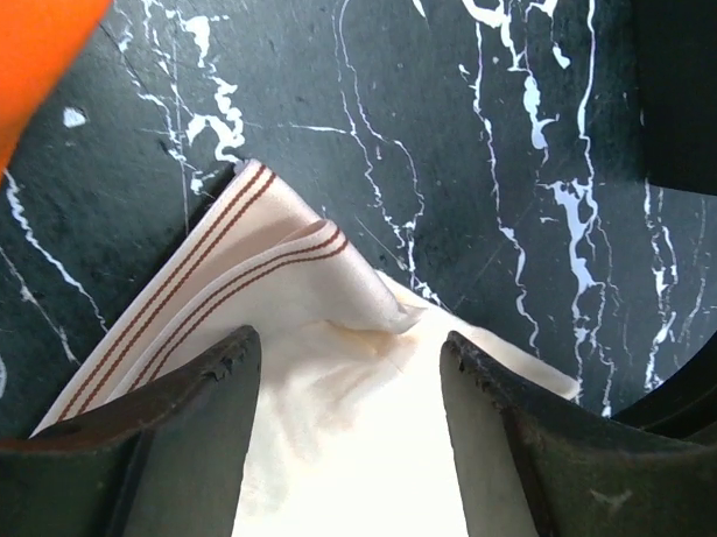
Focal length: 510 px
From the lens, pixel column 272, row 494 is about 0.170 m away.
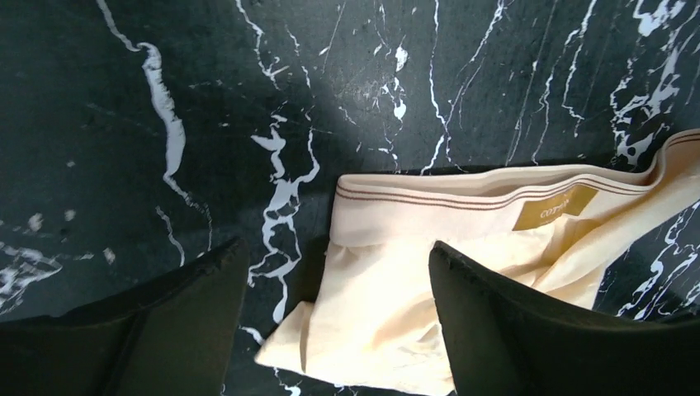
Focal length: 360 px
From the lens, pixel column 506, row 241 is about 0.216 m away.
